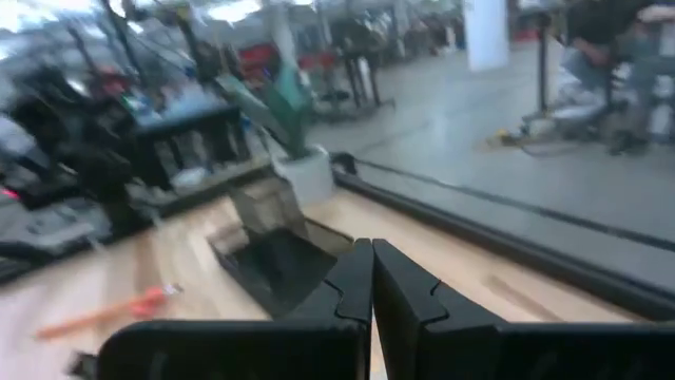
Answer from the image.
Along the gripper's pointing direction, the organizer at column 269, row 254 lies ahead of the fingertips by 26 cm.
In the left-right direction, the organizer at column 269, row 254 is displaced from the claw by 9 cm to the left.
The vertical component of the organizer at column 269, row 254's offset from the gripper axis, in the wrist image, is 16 cm down.
